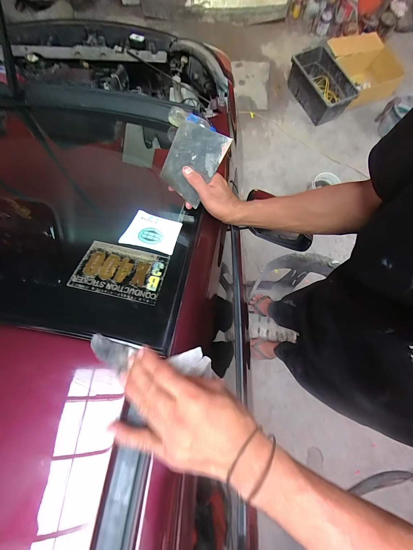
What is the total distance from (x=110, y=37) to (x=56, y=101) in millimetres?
459

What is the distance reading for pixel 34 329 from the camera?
31.6 cm

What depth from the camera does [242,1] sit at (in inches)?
46.25

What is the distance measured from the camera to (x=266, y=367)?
1.57 metres

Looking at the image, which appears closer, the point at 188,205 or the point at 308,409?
the point at 188,205

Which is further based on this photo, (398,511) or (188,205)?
(398,511)

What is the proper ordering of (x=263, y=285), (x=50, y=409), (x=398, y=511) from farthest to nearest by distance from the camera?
(x=398, y=511) > (x=263, y=285) > (x=50, y=409)

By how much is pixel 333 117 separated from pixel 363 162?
385 mm

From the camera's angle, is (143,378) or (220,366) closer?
(143,378)

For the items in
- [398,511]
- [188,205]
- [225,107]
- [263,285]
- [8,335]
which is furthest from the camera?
[398,511]

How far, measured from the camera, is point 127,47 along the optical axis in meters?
0.99

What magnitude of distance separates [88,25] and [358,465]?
265.5 cm

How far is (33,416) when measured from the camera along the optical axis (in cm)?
27.4

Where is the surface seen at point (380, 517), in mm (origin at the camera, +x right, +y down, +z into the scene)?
(156, 217, 214)

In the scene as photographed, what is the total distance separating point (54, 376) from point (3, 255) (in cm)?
67.3

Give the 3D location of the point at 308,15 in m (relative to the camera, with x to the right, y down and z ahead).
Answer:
(0.572, -1.462, 1.342)

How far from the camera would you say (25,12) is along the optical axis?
144.8 centimetres

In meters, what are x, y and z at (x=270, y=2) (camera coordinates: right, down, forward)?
(0.341, -1.451, 1.271)

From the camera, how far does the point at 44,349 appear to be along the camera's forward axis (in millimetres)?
303

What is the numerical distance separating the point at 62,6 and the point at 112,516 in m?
2.24

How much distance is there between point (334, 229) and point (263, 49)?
5.577 ft

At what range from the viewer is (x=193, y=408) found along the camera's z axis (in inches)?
9.57

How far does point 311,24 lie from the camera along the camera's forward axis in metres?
1.39
